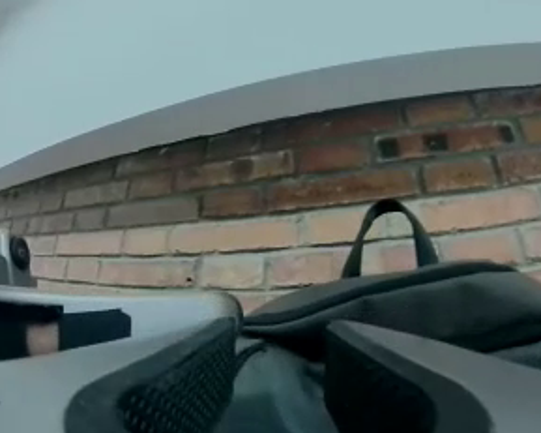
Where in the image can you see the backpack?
(478, 319)

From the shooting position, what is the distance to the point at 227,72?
1.211ft

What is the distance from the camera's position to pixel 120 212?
552 millimetres

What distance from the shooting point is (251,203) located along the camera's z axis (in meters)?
0.460

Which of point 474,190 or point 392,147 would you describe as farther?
point 392,147

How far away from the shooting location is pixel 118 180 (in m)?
0.580

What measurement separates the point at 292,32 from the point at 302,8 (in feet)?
0.190

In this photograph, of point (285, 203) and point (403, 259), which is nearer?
point (403, 259)

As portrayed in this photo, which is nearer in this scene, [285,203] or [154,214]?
[285,203]

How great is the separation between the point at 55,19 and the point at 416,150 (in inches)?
44.15

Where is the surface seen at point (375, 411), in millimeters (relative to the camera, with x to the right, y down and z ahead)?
(35, 67, 84)

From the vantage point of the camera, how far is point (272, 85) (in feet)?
1.159

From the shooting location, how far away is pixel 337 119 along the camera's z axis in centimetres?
44.8

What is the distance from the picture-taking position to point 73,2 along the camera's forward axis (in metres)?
0.648

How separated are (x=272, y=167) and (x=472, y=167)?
12.39 inches

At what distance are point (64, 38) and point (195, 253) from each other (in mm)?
765

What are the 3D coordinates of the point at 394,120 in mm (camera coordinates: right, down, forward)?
(200, -152, 416)

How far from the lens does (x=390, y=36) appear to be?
303 mm
